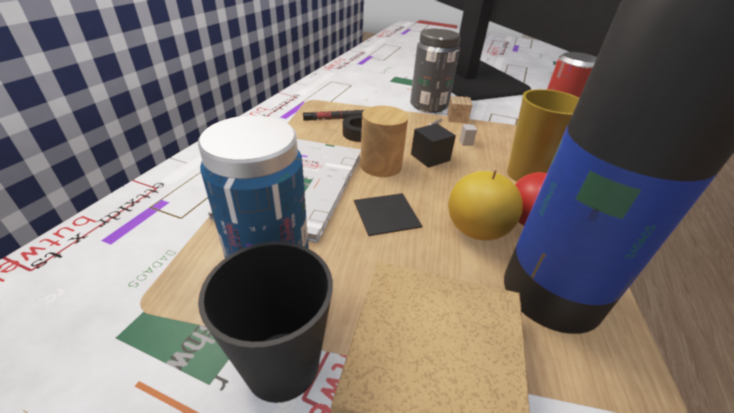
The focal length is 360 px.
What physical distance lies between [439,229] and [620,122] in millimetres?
215

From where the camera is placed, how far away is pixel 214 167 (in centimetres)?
22.7

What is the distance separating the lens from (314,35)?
990 millimetres

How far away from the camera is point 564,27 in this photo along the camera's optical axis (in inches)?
21.67

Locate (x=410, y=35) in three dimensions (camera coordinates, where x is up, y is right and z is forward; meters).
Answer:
(0.496, 0.127, 1.054)

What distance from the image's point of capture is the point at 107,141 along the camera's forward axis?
0.535 meters

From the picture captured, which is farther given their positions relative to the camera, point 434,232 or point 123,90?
point 123,90

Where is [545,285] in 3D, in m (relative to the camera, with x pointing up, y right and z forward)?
(-0.063, 0.141, 0.288)

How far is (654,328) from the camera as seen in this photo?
1.429 m

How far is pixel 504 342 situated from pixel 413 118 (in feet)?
1.418

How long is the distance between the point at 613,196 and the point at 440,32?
0.456 meters

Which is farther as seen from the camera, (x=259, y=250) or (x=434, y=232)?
(x=434, y=232)

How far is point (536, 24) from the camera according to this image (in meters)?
0.595

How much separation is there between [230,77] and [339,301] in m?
0.596

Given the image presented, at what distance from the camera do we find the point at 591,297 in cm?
27.4

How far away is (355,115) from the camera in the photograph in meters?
0.597

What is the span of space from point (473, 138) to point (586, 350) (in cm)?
33.2

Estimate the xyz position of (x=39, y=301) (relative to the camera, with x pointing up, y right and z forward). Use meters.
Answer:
(-0.079, -0.273, 0.303)

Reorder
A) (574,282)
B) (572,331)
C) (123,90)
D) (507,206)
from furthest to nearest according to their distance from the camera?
(123,90)
(507,206)
(572,331)
(574,282)

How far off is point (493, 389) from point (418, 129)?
0.344m

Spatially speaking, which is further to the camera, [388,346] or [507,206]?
[507,206]

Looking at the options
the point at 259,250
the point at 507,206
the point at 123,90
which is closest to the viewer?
the point at 259,250

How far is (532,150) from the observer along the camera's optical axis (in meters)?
0.440
